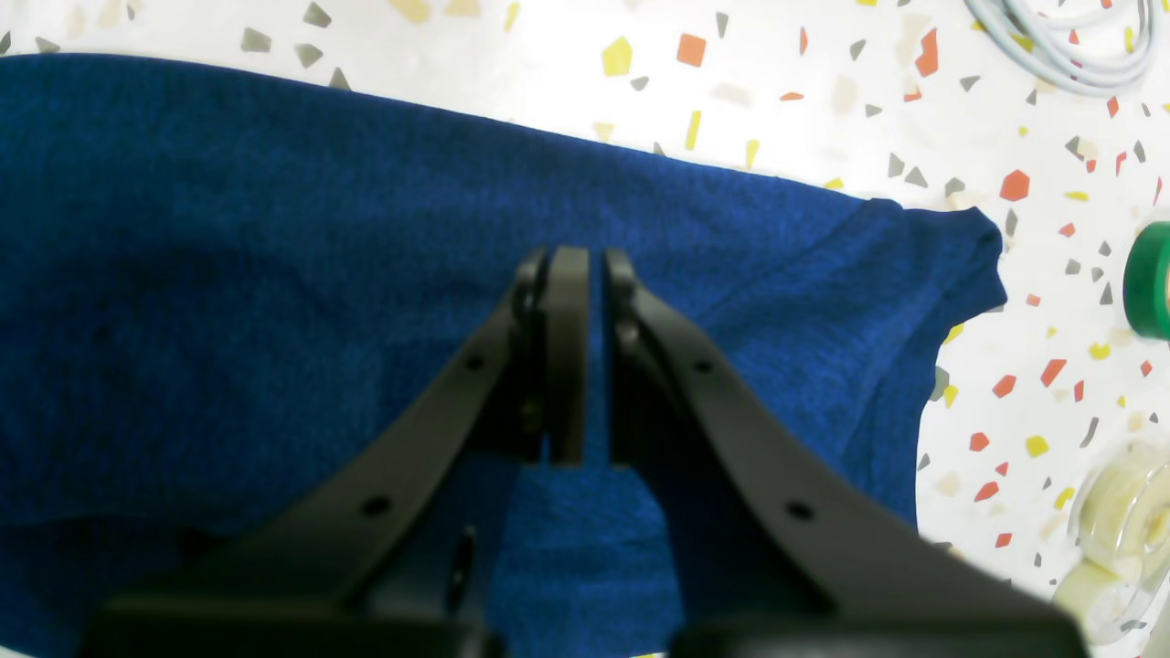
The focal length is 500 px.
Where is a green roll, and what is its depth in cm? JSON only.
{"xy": [1152, 278], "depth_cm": 20.7}
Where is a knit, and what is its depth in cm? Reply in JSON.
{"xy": [229, 302], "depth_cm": 13.0}
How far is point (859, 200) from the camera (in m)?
0.182
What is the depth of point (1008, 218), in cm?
19.6
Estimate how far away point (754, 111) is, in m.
0.172
